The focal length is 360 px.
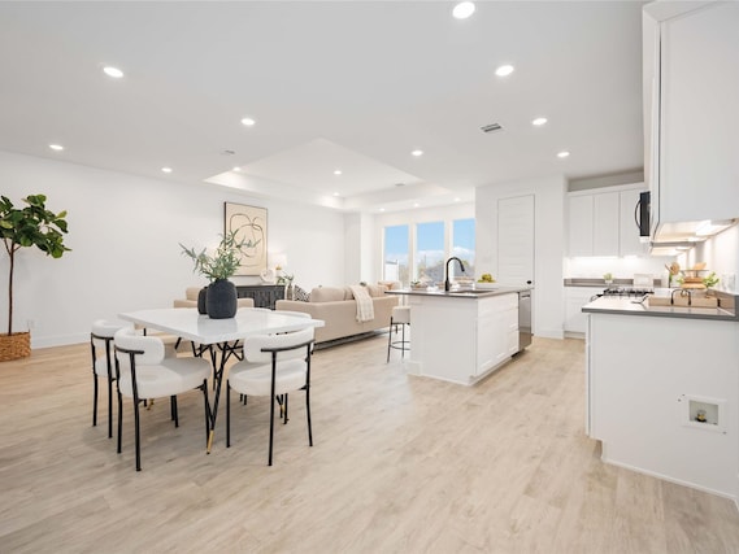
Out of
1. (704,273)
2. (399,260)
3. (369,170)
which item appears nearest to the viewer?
(704,273)

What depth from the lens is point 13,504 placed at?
1.66 m

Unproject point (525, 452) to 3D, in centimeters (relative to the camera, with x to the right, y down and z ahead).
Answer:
(97, 110, 228)

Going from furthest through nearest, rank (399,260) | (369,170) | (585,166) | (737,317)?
(399,260)
(369,170)
(585,166)
(737,317)

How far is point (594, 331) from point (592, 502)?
3.02ft

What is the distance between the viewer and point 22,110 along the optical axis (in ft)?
11.7

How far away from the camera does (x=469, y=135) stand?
14.6 ft

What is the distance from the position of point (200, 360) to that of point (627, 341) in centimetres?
266

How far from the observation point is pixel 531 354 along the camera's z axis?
493cm

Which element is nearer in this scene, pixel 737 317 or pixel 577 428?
pixel 737 317

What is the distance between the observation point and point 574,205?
252 inches

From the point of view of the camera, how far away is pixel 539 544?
1.51 metres

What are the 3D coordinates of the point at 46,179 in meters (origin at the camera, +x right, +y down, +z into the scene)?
(-4.82, -1.45, 5.07)

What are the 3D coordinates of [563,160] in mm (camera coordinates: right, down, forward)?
(2882, -1749, 5468)

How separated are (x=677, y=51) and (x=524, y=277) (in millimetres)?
5055

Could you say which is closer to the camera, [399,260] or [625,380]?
[625,380]

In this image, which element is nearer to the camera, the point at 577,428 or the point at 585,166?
the point at 577,428

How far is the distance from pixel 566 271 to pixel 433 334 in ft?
13.0

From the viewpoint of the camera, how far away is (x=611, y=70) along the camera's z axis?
10.0 ft

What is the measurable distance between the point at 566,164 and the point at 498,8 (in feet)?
13.3

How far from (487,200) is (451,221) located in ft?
7.55

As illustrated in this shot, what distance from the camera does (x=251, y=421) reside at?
2.64 metres

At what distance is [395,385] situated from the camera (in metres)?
3.51
